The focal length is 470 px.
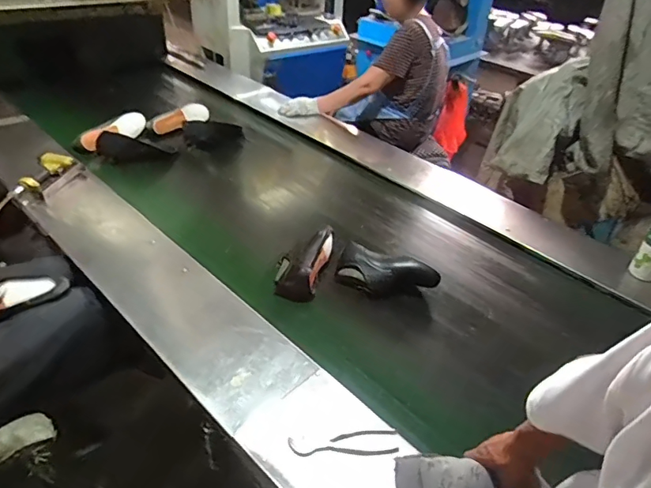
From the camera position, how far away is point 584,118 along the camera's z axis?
166.1 centimetres

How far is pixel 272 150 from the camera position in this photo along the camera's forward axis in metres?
1.88

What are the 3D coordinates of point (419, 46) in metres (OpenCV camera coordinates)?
(0.392, -0.820, 1.919)

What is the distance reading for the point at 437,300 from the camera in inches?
45.28

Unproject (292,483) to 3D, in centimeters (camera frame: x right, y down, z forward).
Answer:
(-5.5, 41.7, 81.8)

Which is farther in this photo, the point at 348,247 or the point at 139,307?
the point at 348,247

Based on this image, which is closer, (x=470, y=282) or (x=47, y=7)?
(x=470, y=282)

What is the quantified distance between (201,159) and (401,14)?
1.06 meters

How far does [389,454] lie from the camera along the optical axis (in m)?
0.83

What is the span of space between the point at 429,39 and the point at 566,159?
2.437 ft

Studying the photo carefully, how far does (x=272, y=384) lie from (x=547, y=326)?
2.250 feet

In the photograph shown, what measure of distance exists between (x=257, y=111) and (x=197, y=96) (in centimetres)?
29.7

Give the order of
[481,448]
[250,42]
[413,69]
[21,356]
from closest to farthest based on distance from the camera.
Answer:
[481,448]
[21,356]
[413,69]
[250,42]

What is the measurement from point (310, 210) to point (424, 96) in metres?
1.03

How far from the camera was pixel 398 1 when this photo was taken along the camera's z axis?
1943mm

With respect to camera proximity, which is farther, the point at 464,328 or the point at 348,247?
the point at 348,247

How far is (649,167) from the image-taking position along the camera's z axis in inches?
60.38

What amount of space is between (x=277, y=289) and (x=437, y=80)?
152.7 cm

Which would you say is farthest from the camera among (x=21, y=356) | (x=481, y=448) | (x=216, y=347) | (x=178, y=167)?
(x=178, y=167)

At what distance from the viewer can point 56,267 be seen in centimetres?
125.2

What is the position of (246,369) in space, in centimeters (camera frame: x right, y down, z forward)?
(-15.8, 25.7, 96.8)

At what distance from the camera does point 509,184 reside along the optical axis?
5.844 ft

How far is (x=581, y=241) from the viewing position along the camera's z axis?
1370 mm
